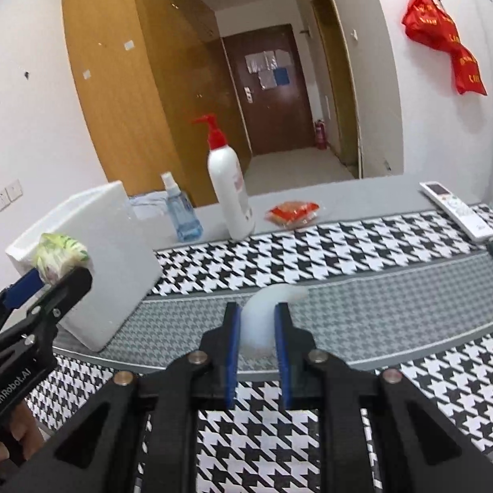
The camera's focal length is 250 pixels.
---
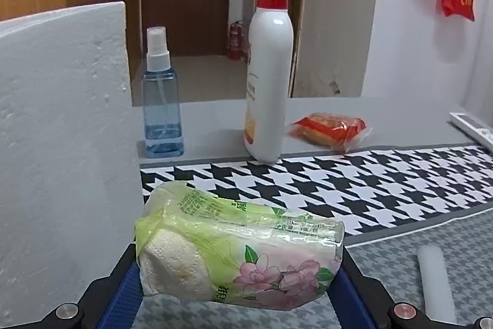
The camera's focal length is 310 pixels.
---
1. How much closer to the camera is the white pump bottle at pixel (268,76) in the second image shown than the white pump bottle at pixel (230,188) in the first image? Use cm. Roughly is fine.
8 cm.
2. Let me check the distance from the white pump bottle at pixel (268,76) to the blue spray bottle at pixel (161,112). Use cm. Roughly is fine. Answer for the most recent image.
11 cm.
